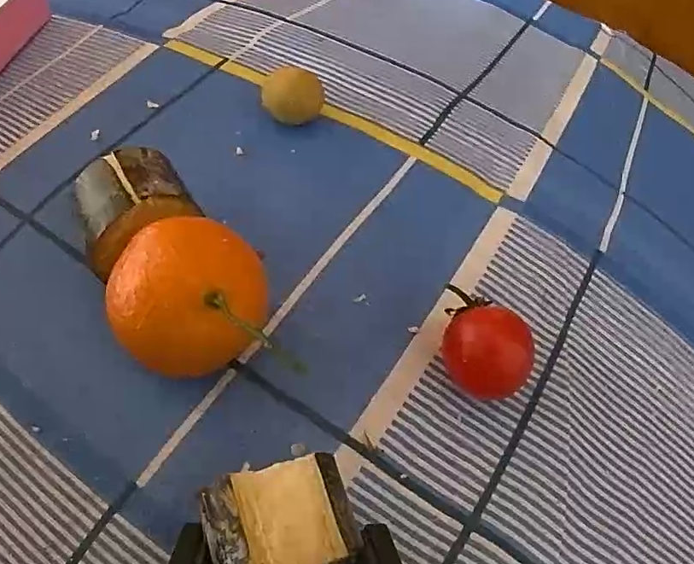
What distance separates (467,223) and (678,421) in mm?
102

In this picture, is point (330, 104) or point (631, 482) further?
point (330, 104)

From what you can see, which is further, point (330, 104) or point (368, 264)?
point (330, 104)

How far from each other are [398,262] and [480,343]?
0.04 metres

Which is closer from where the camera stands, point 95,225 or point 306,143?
point 95,225

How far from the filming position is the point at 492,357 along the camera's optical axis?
0.14 metres

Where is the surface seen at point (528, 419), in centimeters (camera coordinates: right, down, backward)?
(5.5, 3.8, -14.6)

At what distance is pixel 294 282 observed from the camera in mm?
160

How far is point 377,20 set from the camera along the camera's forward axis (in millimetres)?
252

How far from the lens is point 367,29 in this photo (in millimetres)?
246

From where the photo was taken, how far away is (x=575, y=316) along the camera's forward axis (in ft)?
0.56

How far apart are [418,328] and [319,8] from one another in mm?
190

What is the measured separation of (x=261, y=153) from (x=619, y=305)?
0.14 m

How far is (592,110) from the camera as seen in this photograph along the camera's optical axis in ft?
0.78

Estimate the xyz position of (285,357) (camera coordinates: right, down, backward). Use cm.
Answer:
(-1.7, 2.1, -14.6)

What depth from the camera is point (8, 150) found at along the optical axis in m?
0.18

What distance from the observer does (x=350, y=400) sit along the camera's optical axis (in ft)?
0.46
